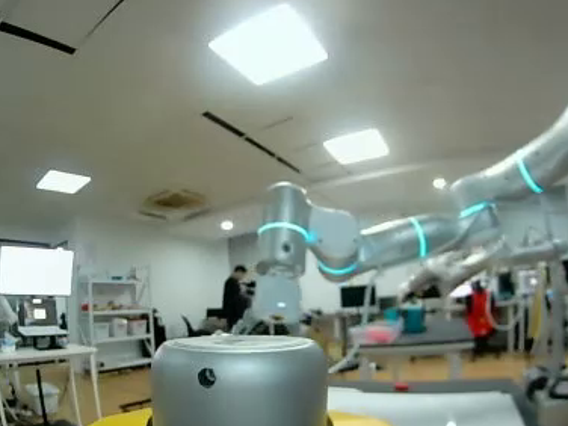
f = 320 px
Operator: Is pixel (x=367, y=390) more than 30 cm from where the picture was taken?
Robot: Yes
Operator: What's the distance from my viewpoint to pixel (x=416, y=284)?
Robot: The camera is 66.5 in from pixel (x=416, y=284).
